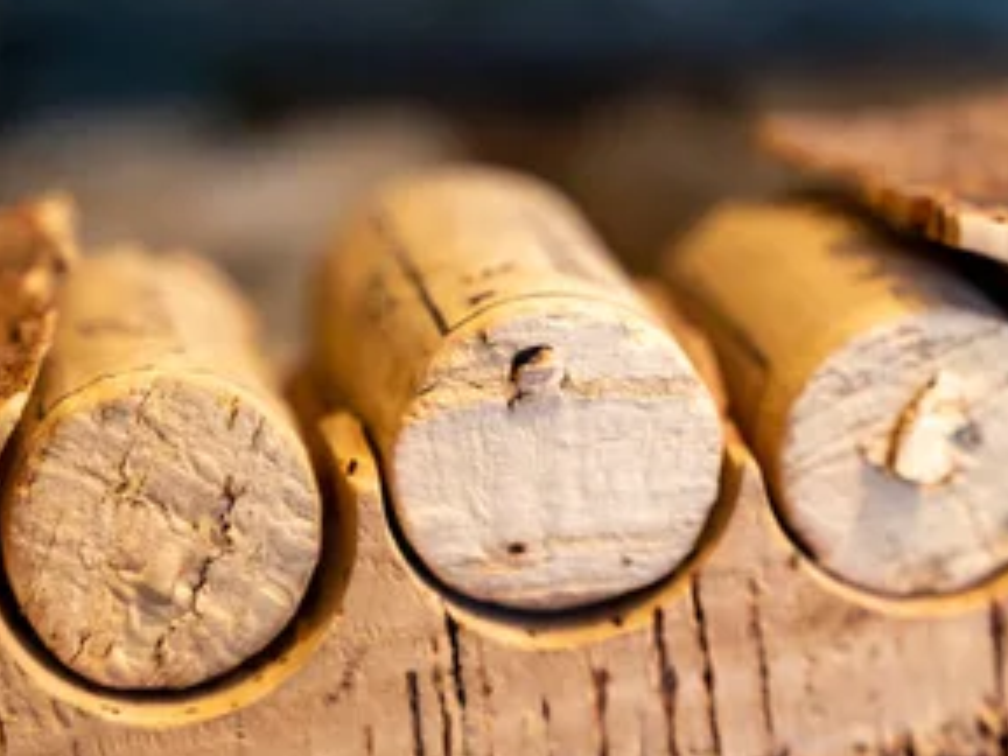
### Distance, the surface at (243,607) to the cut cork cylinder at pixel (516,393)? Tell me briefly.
Approximately 2.6 centimetres.

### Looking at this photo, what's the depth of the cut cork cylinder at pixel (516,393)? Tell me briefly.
Roughly 21.4 centimetres.

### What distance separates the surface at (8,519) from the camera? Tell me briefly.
Roughly 21.2 centimetres.

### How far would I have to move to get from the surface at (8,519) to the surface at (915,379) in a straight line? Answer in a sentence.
It comes to 6.8 centimetres.

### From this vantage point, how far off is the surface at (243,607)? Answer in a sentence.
It's 21.6 centimetres away.

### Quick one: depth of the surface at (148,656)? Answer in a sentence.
The depth is 21.5 centimetres.

